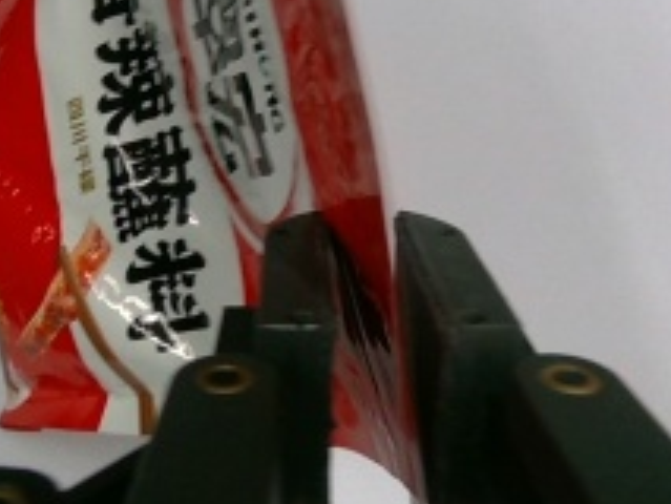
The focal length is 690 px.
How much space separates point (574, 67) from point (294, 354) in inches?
9.64

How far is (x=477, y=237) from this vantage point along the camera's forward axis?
0.846 feet

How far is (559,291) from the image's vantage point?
10.11 inches

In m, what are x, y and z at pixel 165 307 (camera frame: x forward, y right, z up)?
(0.172, -0.043, -0.014)

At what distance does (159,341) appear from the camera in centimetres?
17.3

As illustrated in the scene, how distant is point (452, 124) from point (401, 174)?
0.099 feet

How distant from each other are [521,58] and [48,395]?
0.708 ft

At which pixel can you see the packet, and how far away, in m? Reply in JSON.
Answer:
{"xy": [155, 162], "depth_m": 0.170}

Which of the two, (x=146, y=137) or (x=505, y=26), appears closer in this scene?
(x=146, y=137)

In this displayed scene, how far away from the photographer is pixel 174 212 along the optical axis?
169 mm

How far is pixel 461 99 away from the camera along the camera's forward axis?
0.271m

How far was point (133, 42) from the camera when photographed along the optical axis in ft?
0.564

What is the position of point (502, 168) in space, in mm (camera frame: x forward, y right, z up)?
(266, 64, 32)

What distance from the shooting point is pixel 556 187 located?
26.7 cm

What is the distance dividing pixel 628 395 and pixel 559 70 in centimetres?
23.8

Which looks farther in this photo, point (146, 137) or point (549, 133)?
point (549, 133)

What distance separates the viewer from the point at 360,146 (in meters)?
0.093

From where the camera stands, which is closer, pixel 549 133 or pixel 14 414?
pixel 14 414
